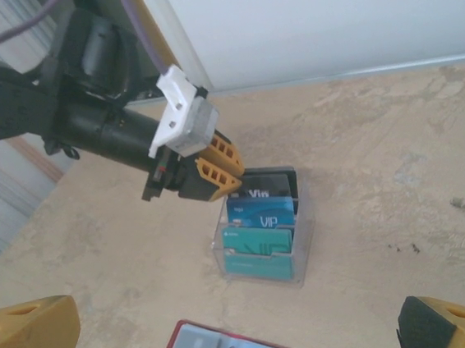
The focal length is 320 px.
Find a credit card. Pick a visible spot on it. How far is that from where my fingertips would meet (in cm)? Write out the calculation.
Where the fingertips would meet: at (239, 311), depth ≈ 9.4 cm
Credit card: at (252, 241), depth ≈ 38.2 cm
Ahead = object depth - fingertip depth = 38.2 - 9.4 = 28.8 cm
Right of the fingertips ≈ 1.8 cm
Down from the fingertips ≈ 2.1 cm
Straight-line distance = √(ahead² + right² + down²) = √(28.8² + 1.8² + 2.1²) = 28.9 cm
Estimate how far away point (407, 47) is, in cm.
59.0
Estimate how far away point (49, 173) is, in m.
0.804
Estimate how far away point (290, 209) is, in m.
0.371
